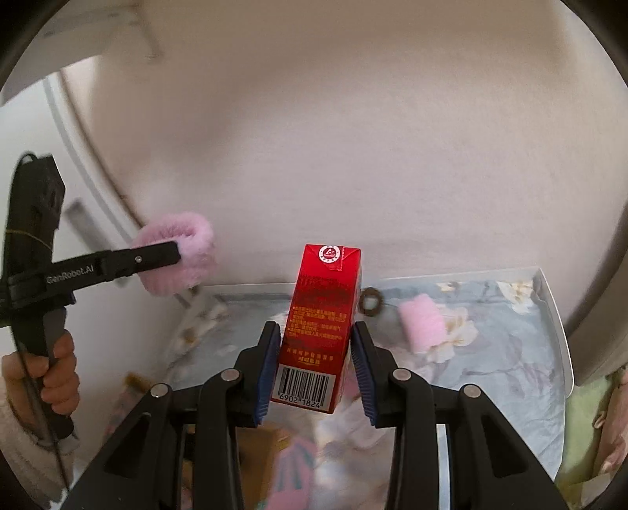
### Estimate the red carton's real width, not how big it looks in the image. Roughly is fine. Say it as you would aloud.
three centimetres

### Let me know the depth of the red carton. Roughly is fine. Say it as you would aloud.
eleven centimetres

